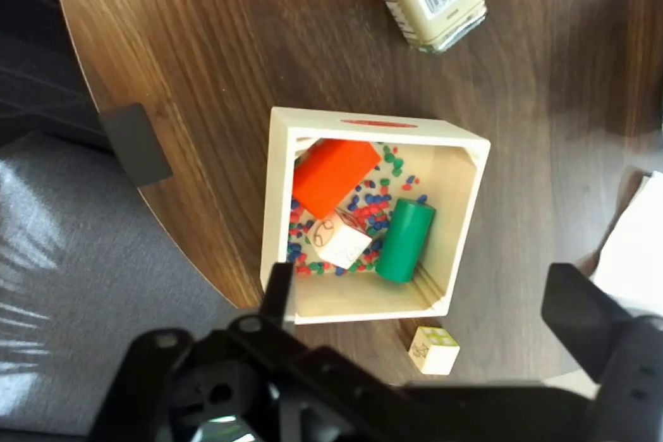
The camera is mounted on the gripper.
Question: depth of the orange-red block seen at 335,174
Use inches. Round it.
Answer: Approx. 12 inches

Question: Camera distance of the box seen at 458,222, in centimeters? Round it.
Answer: Approx. 33 centimeters

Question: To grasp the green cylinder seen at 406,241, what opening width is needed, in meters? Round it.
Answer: Approx. 0.03 meters

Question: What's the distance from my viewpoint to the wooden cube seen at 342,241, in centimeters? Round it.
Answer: Approx. 33 centimeters

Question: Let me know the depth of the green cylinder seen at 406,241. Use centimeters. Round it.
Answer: Approx. 35 centimeters

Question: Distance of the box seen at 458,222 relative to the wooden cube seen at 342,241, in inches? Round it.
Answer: Approx. 3 inches

